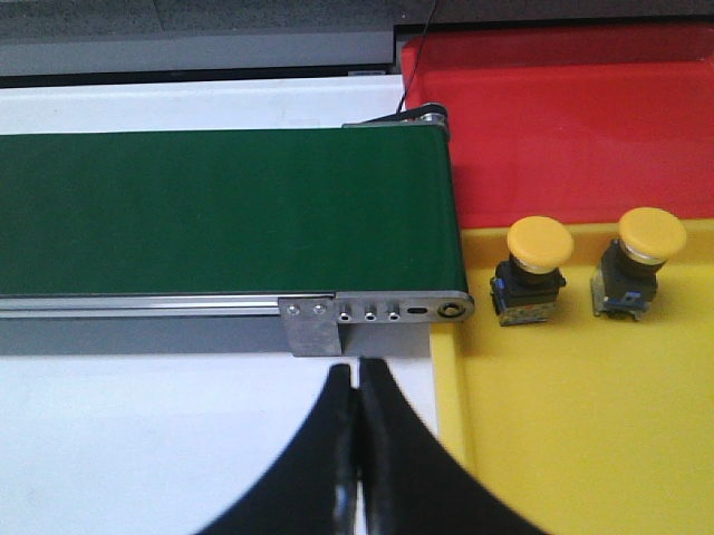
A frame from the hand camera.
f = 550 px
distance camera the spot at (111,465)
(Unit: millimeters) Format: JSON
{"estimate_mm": 331}
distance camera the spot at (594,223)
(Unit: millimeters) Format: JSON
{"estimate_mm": 392}
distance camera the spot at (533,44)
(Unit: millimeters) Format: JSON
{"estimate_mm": 538}
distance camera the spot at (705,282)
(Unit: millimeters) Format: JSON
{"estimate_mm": 391}
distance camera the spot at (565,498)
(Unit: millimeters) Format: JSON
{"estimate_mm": 305}
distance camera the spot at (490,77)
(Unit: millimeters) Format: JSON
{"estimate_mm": 552}
